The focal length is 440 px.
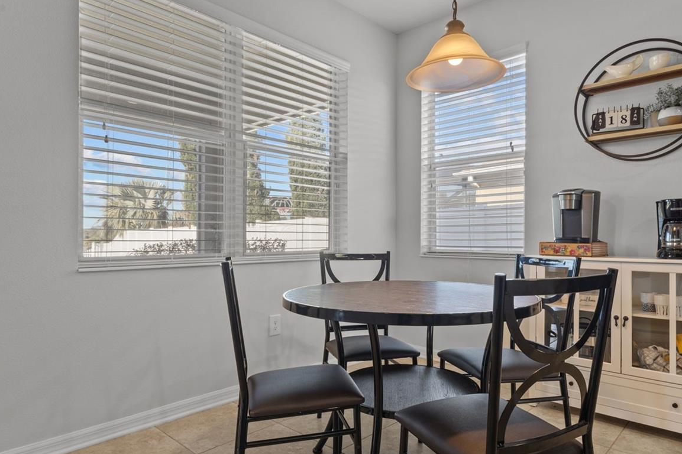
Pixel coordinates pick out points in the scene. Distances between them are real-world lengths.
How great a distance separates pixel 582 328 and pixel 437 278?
49.0 inches

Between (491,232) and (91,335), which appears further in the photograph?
(491,232)

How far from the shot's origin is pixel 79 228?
2.17 metres

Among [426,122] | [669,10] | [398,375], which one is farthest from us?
[426,122]

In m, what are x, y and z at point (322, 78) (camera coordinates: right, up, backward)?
(-0.13, 1.11, -3.33)

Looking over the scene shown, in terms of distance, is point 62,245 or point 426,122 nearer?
point 62,245

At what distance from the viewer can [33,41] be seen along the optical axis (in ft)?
6.74

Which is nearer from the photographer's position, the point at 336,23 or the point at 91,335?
the point at 91,335

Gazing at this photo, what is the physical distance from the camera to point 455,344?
11.3ft

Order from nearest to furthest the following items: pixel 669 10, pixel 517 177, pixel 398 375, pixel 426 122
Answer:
1. pixel 398 375
2. pixel 669 10
3. pixel 517 177
4. pixel 426 122

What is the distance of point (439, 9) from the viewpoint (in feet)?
11.4

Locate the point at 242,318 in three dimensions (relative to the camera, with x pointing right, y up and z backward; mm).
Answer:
(-605, -572, -2746)

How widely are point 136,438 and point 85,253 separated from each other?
3.13 ft

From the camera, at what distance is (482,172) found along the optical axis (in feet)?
10.9

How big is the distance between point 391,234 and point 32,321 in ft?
8.60

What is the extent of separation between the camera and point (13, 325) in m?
1.97

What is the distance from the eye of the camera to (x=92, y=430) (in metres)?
2.17

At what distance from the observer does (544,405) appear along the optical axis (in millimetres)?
2523

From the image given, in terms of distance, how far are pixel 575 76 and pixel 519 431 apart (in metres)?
2.48

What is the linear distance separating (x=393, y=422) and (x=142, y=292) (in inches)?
59.1

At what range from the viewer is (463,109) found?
345cm

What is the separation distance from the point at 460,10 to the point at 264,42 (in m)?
1.61

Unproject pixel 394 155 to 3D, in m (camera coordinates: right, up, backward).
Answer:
(0.49, 0.63, -3.90)
